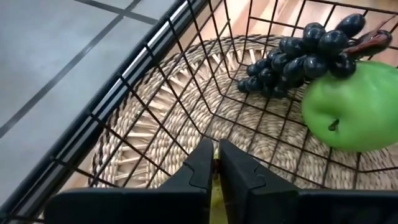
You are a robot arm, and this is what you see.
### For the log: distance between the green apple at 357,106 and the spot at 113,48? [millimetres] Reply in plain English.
The segment joining the green apple at 357,106 and the spot at 113,48 has a length of 1689 mm.

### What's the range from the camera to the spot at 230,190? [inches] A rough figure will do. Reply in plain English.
From the viewpoint of this photo, the spot at 230,190 is 3 in away.

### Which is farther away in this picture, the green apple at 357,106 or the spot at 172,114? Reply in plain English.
Of the green apple at 357,106 and the spot at 172,114, the one sitting further away is the spot at 172,114.

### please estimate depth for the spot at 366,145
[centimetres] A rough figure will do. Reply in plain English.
Relative to the camera, the spot at 366,145 sits at a depth of 17 cm.

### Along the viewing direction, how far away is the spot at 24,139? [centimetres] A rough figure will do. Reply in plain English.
The z-distance from the camera to the spot at 24,139 is 125 cm.

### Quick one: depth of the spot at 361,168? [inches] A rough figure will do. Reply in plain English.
Relative to the camera, the spot at 361,168 sits at a depth of 8 in.

